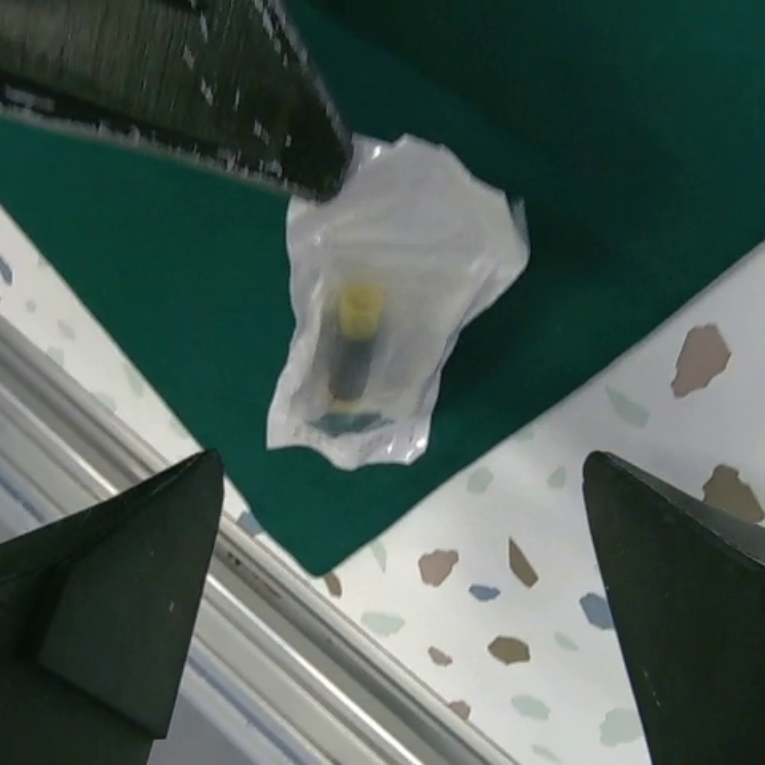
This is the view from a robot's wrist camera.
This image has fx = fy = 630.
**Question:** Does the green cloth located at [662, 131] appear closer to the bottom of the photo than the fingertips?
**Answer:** no

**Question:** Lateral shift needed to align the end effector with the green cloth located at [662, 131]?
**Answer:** 61 millimeters right

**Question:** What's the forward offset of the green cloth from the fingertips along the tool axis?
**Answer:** 59 millimeters

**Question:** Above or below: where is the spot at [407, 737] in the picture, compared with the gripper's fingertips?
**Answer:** below

